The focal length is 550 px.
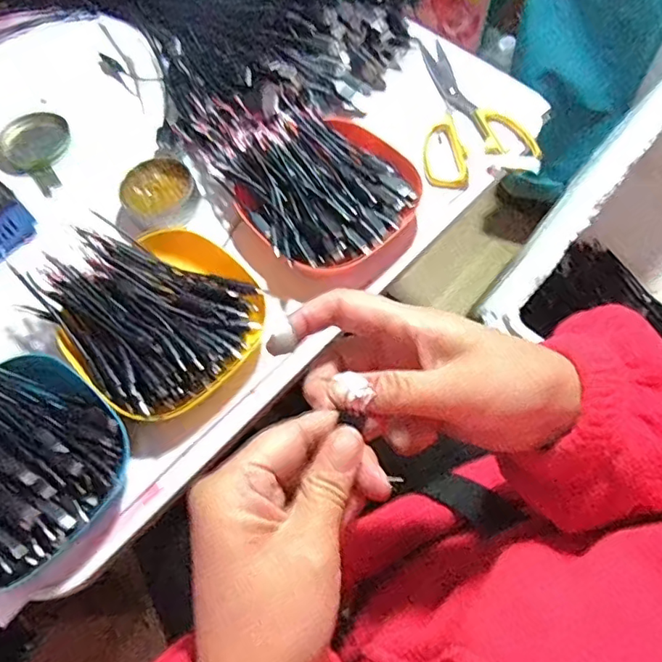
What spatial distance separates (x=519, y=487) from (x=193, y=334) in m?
0.24

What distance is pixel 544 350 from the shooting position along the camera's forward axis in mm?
274

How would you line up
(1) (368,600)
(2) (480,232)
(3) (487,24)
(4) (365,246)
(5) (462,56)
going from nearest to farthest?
1. (1) (368,600)
2. (4) (365,246)
3. (5) (462,56)
4. (3) (487,24)
5. (2) (480,232)

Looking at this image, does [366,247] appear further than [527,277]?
No

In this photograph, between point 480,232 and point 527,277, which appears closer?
point 527,277

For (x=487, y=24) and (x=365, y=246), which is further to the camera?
(x=487, y=24)

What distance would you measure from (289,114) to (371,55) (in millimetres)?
114

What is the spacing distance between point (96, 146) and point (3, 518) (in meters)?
0.35

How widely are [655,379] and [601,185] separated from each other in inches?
13.26

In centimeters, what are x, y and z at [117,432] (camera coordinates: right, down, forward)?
(-14.6, 6.9, 37.6)

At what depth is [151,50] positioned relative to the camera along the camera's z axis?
1.833ft

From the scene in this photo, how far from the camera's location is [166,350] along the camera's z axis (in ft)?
1.25

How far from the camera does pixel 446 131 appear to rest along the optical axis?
0.50m

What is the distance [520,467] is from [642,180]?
0.59 m

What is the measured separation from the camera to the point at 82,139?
1.760 ft

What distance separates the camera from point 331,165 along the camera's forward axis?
1.498 feet

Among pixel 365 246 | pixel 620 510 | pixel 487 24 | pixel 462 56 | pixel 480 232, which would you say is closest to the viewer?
pixel 620 510

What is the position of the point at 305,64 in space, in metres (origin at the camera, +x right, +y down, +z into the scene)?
(-0.023, -0.241, 0.499)

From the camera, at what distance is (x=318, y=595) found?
0.665ft

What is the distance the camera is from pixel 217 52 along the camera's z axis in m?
0.51

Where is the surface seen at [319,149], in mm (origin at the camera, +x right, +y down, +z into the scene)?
(-10, -153, 464)

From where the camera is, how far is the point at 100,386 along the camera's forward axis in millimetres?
387

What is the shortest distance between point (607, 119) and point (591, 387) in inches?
26.02
